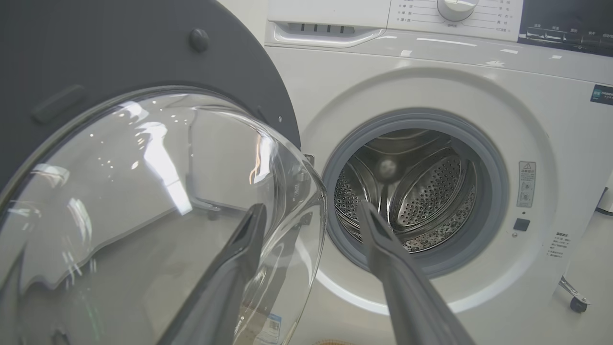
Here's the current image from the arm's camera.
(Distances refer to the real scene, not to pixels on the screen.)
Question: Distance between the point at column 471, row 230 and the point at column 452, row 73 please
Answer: 278 mm

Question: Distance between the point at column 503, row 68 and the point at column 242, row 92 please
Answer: 361 mm

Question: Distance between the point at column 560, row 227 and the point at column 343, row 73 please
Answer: 424 mm

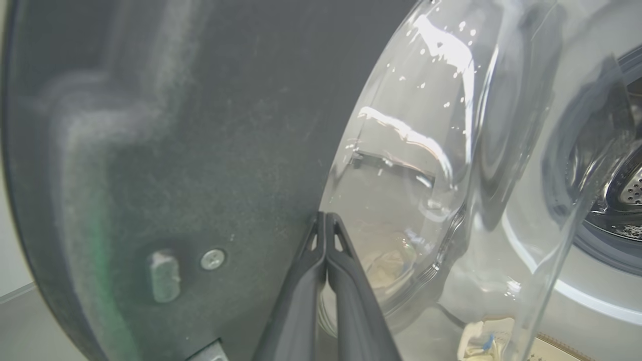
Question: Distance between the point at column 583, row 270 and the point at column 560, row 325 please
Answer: 109 mm

